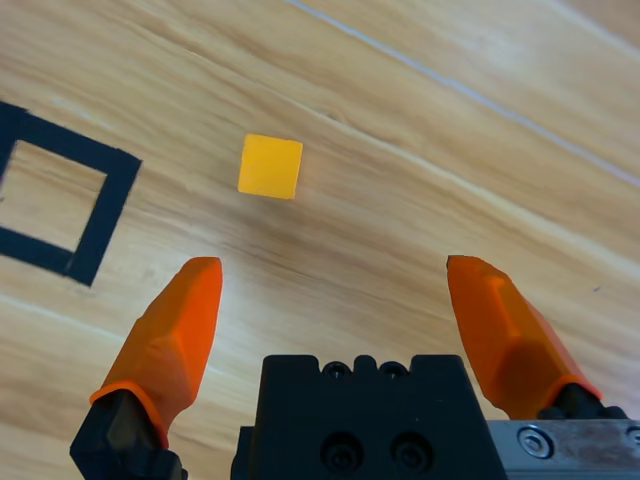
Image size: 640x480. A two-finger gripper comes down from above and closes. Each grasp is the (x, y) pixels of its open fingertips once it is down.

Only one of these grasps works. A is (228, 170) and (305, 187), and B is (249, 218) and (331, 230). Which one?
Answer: A

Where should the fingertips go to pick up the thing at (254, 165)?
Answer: [[228, 167], [309, 175]]

